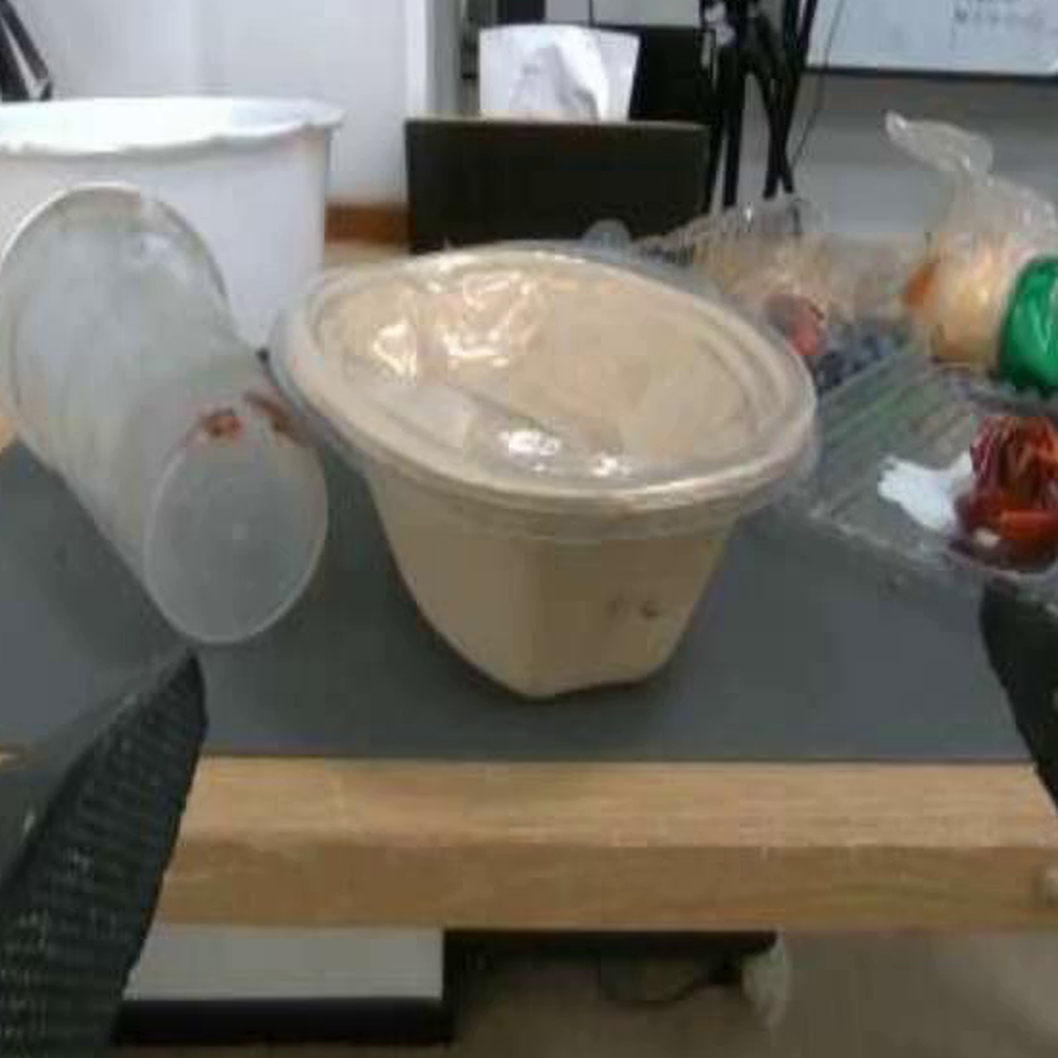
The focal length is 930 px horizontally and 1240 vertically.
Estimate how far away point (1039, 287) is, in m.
0.488
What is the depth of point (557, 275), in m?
0.368
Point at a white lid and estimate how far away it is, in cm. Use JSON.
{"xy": [569, 394], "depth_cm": 35.1}
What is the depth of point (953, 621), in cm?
32.4
